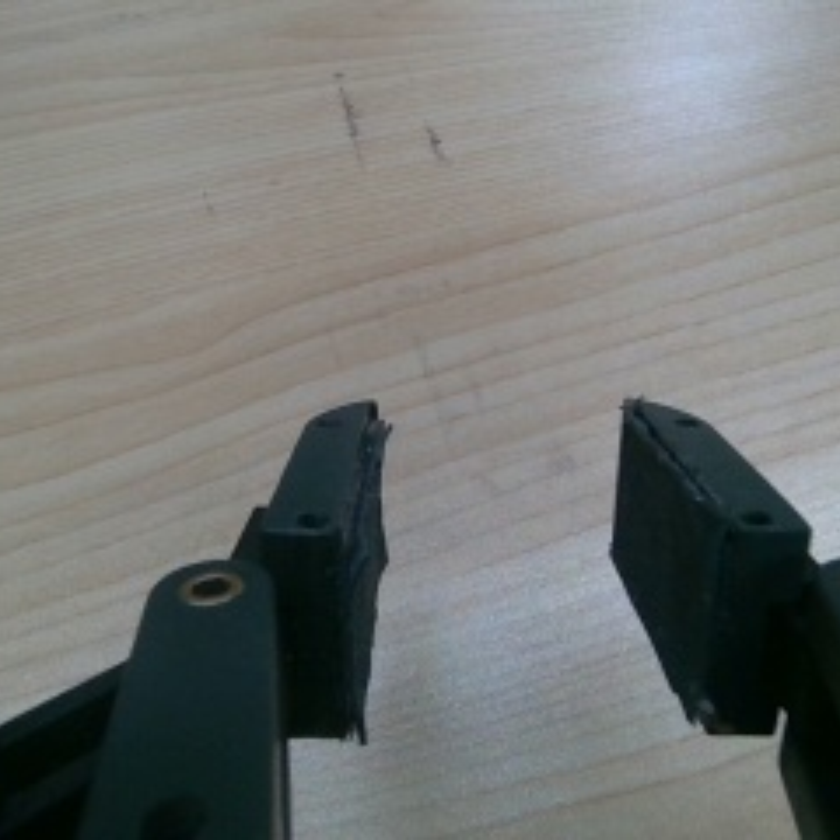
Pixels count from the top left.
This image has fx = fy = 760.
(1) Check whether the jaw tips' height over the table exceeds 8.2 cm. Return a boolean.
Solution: false
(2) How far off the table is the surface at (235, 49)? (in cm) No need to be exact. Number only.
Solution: 0
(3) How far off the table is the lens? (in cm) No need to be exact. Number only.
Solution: 14
